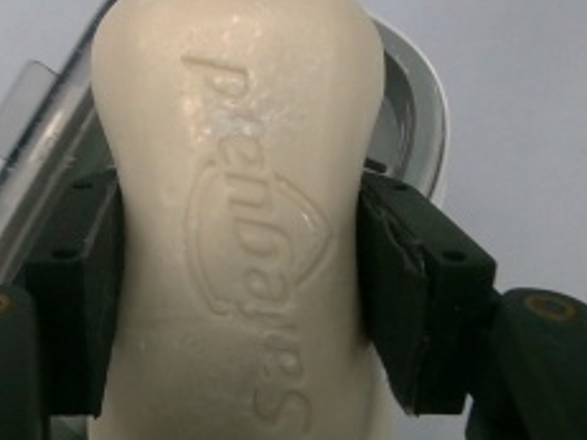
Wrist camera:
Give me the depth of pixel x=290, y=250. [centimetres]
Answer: 8.4 cm
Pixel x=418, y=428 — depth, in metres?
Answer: 0.175 m
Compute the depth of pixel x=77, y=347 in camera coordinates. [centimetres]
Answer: 7.1 cm
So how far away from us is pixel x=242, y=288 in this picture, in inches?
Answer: 3.2 in
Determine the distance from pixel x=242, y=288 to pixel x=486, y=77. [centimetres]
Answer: 14.5 cm
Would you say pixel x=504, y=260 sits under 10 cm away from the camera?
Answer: no
